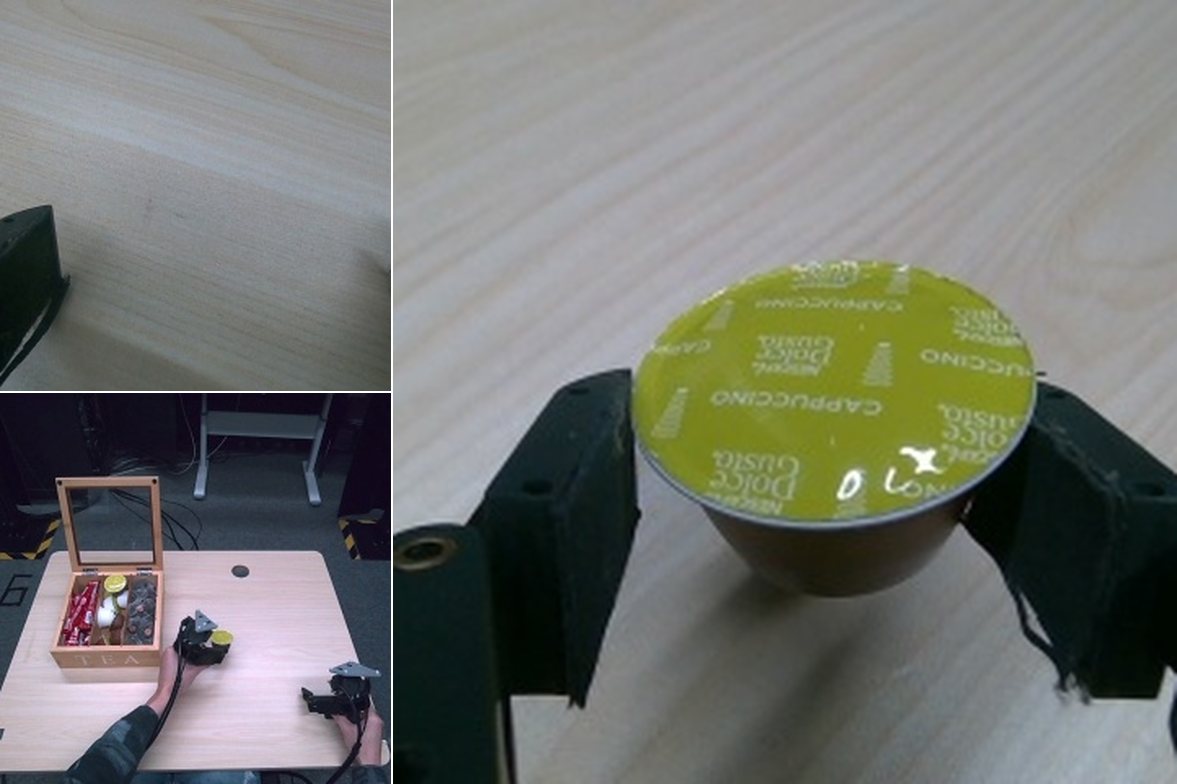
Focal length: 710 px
Query: Guess how far the surface at [1034, 707] is from the lens. Report lengths in cm. Tell me briefly.
Result: 12.6 cm, roughly.
Query: The coffee capsule seen at [838, 419] further away than the surface at [685, 589]? (yes/no)
Result: no
Query: Which is closer to the camera if you compare the surface at [731, 570] and the surface at [531, 518]? Tell me briefly.
Result: The surface at [531, 518] is closest.
